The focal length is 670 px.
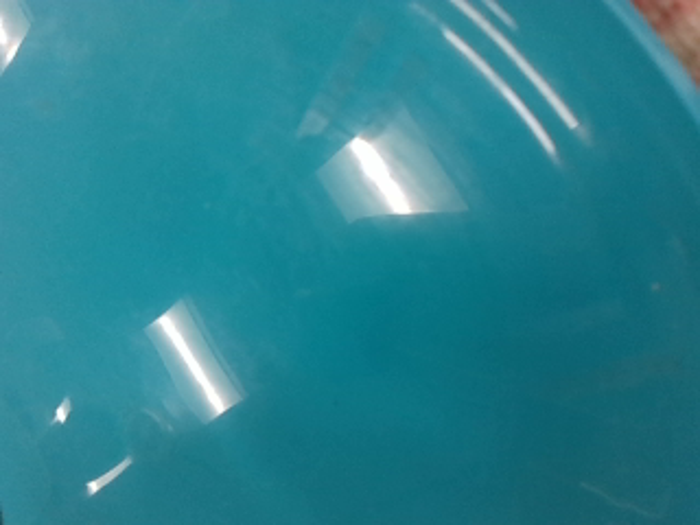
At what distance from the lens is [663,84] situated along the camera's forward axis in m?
0.061

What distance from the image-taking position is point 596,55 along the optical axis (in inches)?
2.52

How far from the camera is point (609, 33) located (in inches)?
2.45

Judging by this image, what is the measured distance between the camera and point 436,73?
7.7cm
